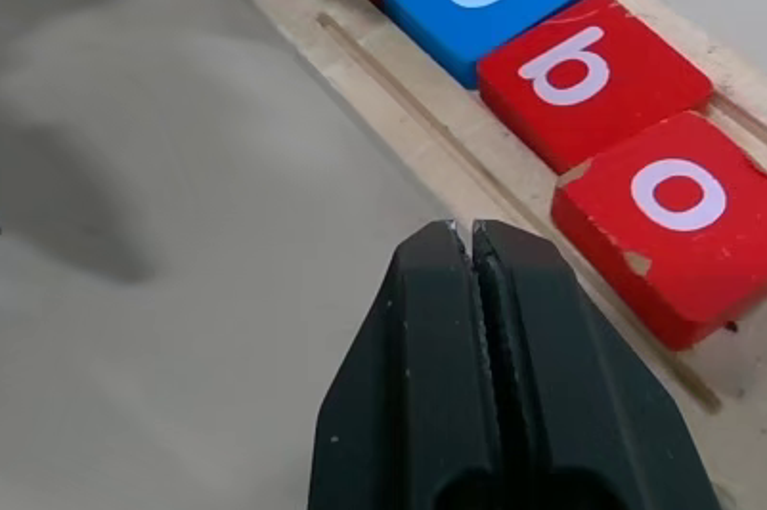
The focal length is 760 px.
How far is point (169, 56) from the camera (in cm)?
16.7
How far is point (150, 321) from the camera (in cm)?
13.3
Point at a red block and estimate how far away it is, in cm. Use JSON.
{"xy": [674, 214], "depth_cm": 11.2}
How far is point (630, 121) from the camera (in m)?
0.13
